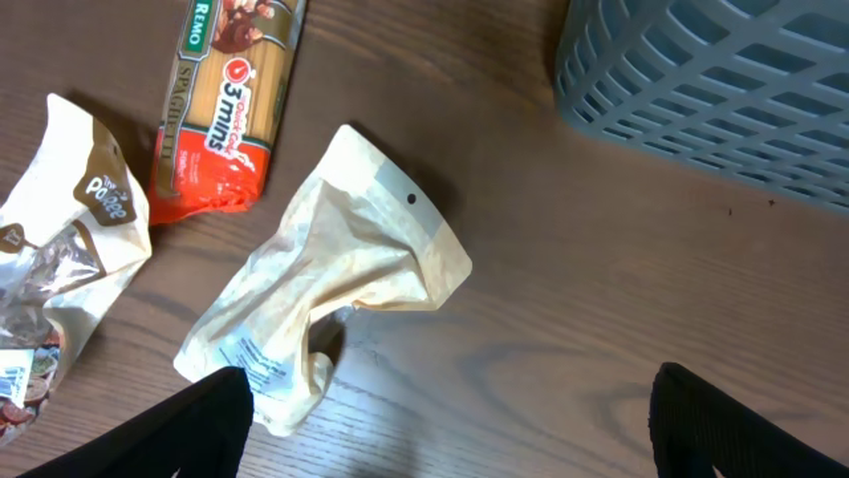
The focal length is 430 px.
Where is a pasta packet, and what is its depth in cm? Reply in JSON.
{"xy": [218, 108], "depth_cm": 30.7}
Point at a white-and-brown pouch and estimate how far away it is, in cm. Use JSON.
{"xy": [66, 239], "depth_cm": 28.8}
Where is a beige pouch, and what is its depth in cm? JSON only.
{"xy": [332, 299], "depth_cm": 28.6}
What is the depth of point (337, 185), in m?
0.33
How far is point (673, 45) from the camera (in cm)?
18.7
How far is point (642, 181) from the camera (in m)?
0.36
